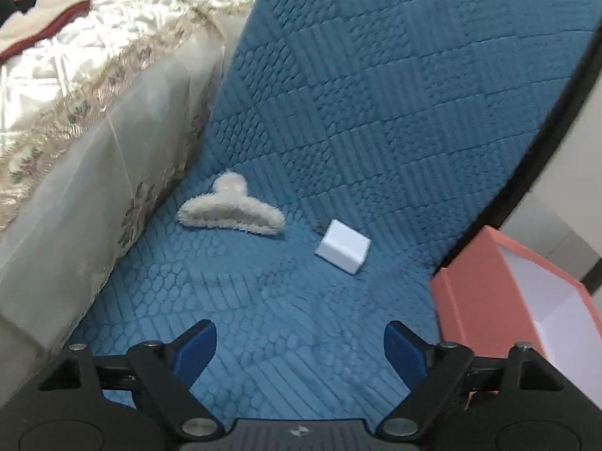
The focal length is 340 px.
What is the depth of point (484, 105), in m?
0.318
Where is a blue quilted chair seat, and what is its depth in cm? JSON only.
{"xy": [284, 325], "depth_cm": 30.3}
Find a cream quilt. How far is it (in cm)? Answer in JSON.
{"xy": [30, 113], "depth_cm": 13.2}
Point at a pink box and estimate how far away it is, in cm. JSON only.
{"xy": [524, 312], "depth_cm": 28.7}
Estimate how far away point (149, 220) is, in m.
0.310
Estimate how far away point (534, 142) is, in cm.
33.1
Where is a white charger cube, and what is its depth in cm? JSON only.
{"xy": [343, 252], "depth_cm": 37.8}
